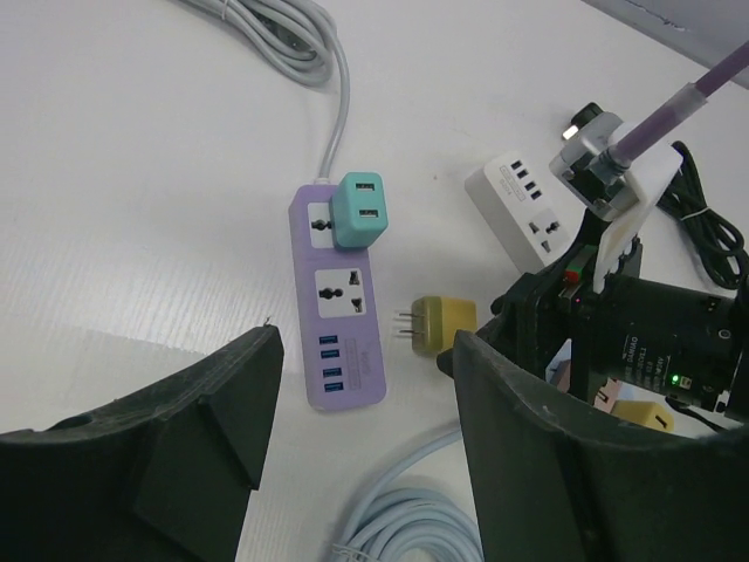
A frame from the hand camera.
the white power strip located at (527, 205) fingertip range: 28.6 cm.
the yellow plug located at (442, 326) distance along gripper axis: 11.0 cm.
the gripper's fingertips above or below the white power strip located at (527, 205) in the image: Below.
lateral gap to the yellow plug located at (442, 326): 5.0 cm to the right.
